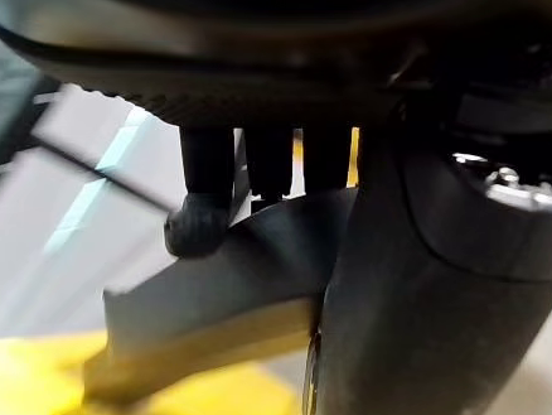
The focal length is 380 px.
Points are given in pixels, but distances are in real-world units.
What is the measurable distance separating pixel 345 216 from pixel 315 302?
0.025m

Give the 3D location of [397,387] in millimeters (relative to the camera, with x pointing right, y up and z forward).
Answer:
(27, -40, 84)

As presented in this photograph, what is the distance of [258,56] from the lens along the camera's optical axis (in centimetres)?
5.4

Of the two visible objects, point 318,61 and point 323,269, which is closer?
point 318,61

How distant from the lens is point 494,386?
0.079m

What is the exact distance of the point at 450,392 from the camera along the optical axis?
0.266 feet

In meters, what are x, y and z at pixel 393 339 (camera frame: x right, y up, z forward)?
(0.024, -0.027, 0.076)

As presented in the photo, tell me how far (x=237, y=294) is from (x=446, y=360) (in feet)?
0.207

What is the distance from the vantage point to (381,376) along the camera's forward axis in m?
0.084

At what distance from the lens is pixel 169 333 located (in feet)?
0.456

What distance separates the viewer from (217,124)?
0.088 meters

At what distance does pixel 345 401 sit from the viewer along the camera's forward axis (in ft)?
0.312

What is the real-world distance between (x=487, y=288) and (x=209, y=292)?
8.6 cm

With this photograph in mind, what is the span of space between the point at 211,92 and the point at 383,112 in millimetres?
30

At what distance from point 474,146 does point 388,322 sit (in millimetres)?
37

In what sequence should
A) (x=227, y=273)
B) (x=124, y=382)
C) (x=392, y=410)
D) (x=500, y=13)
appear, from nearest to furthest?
(x=500, y=13) → (x=392, y=410) → (x=227, y=273) → (x=124, y=382)

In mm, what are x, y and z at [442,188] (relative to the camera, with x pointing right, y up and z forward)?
(26, 3, 58)

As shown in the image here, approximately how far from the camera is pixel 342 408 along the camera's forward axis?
9.8cm

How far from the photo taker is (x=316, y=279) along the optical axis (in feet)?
0.342

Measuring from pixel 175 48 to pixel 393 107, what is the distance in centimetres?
3.6

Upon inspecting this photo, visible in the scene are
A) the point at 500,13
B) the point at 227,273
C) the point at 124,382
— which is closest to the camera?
the point at 500,13

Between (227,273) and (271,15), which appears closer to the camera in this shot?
(271,15)

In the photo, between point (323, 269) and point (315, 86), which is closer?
point (315, 86)
